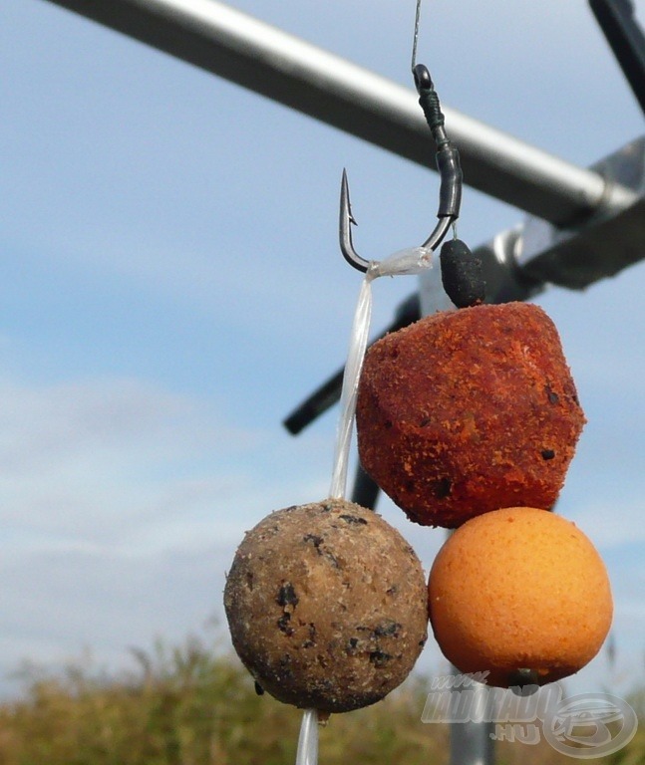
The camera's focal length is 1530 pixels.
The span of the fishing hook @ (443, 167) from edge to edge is 12 mm.
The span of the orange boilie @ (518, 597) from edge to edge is 17 mm.
